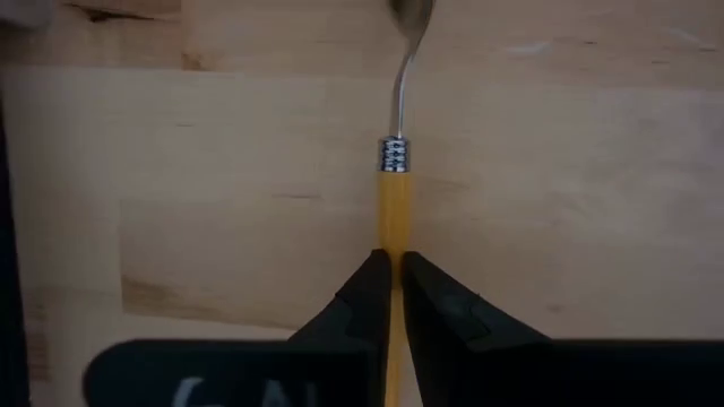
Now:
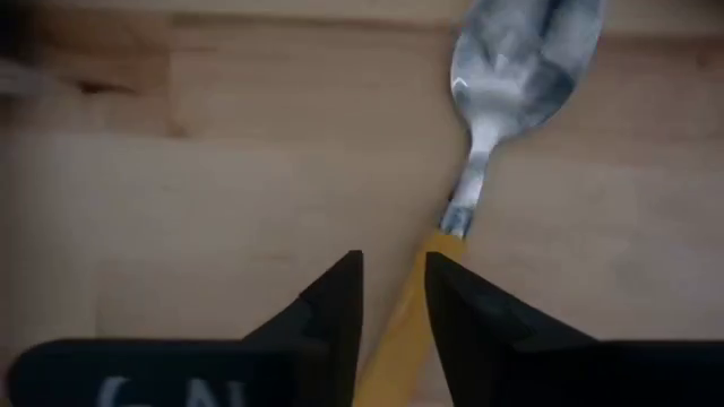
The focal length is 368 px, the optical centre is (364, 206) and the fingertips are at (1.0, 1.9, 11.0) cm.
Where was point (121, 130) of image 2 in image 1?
[134, 62]
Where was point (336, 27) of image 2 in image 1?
out of view
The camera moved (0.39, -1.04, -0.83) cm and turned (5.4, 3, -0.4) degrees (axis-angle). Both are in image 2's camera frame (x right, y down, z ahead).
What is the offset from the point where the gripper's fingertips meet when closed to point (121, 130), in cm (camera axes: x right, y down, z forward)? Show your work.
Match in image 1: (134, 62)
Lens distortion: small
With the camera's turn undone = (134, 62) rotated by (-5.4, -3, 0.4) degrees = (115, 95)
Shift in y = 95 - 130 = -35 px
Pixels from centre = 95 - 206 = -111 px
Depth = (focal length * move down - pixels from centre * move ahead) / shift = (368 * (-1.04) - (-111) * (-0.83)) / (-35) = (-382.72 - 92.13) / (-35) = -474.85 / (-35) = 13.6 cm
Right of the camera ≈ -9.1 cm
Down from the camera ≈ -2.9 cm
From the fingertips = (right, down, depth) - fingertips = (-9.1, -2.9, 13.6) - (1.0, 1.9, 11.0) = (-10.1, -4.8, 2.6) cm
Would closing now pinch that exact spot? no
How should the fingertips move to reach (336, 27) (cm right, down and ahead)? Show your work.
Match in image 1: out of view, so can't triangulate
Depth by eye ≈ 12.6 cm
Right of the camera = (x - centre x) * depth / focal length = (336 - 364) * 12.6 / 368 = -1.0 cm
Down from the camera = (y - centre y) * depth / focal length = (27 - 206) * 12.6 / 368 = -6.1 cm
From the fingertips = (right, down, depth) - fingertips = (-1.0, -6.1, 12.6) - (1.0, 1.9, 11.0) = (-2.0, -8.0, 1.6) cm
Would closing now pinch that exact spot? no
